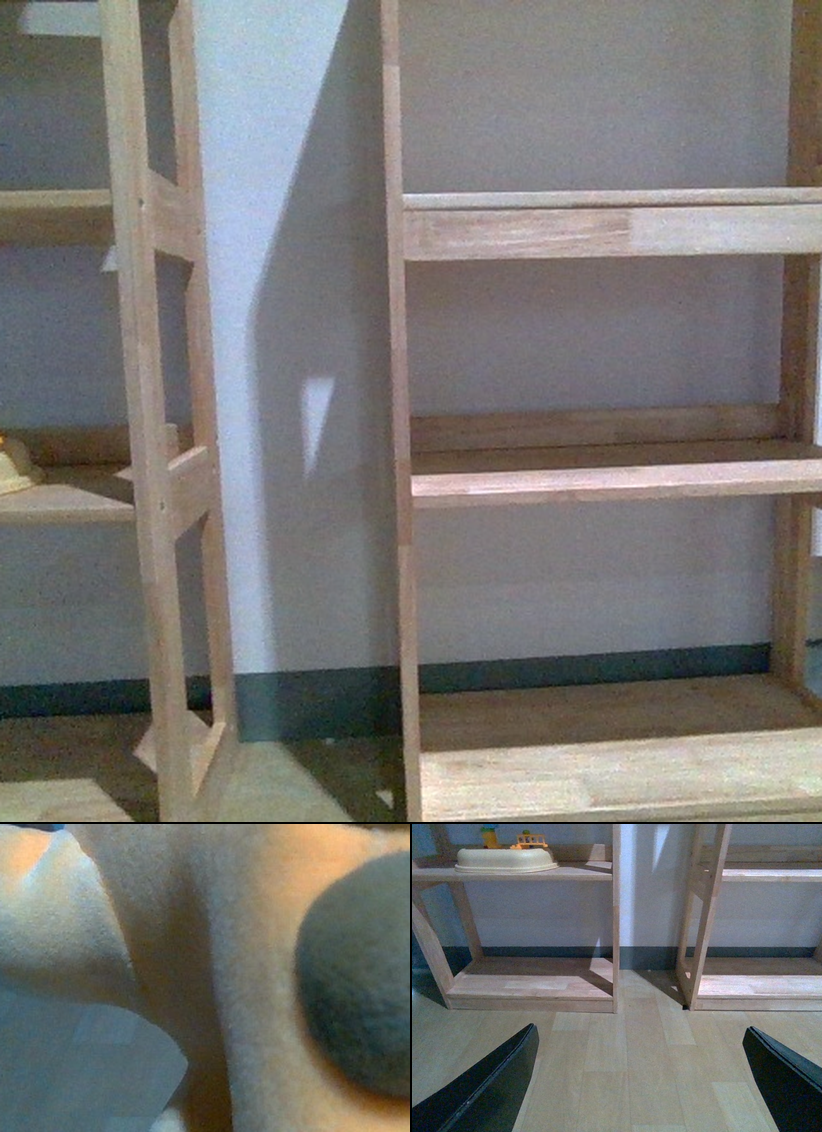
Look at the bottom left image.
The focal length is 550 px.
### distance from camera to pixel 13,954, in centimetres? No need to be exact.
It's 12 centimetres away.

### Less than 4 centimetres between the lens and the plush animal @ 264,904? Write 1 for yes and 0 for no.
0

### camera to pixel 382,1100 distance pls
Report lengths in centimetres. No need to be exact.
It's 5 centimetres away.

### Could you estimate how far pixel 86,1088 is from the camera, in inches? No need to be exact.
Roughly 33 inches.

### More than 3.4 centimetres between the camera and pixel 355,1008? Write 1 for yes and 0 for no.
1

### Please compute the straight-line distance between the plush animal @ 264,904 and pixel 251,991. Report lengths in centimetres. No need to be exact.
Straight line: 1 centimetre.

